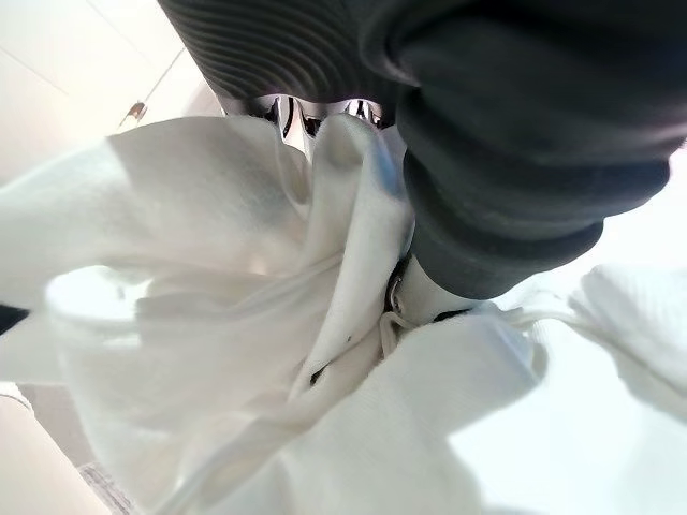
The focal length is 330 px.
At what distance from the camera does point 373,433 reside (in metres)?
0.097

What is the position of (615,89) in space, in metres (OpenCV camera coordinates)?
(0.031, -0.022, 0.040)

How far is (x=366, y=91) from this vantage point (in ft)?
0.236

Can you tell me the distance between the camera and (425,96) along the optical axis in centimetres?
5.4

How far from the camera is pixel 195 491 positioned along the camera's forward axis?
99mm

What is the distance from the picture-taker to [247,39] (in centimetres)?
6.5

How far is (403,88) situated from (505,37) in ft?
0.085

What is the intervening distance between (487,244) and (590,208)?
0.019 m

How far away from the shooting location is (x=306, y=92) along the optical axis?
7.5cm

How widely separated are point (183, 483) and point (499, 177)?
0.379ft

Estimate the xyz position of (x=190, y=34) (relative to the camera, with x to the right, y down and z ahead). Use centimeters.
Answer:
(-3.3, -4.9, 6.8)

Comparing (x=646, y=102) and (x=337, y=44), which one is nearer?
(x=646, y=102)

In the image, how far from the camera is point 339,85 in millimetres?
72

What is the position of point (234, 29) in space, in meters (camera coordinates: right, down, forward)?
(-0.023, -0.047, 0.064)

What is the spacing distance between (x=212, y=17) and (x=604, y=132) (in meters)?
0.070

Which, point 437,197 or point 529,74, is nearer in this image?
point 529,74

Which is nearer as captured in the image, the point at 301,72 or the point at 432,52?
the point at 432,52

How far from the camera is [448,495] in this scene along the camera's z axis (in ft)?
0.317

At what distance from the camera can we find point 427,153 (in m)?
0.061

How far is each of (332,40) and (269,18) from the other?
0.012 metres

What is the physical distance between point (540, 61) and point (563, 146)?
0.042ft
